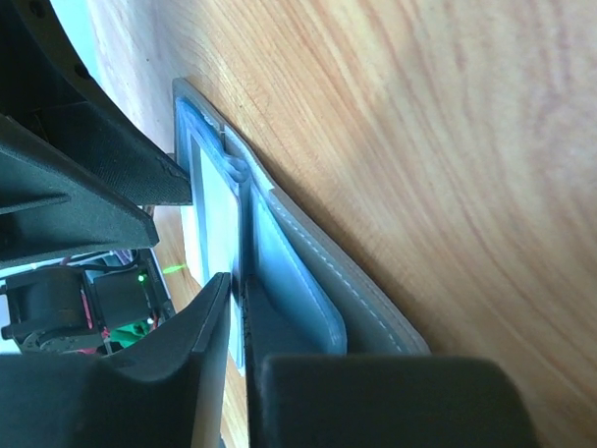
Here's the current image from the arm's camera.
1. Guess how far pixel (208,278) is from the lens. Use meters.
0.191 m.
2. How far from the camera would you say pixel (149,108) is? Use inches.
10.5 in.
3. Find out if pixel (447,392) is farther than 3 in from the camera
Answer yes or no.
No.
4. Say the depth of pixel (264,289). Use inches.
The depth is 4.9 in.
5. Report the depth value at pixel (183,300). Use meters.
It's about 0.344 m away.
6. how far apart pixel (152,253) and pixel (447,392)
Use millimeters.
Somewhere around 463 mm.
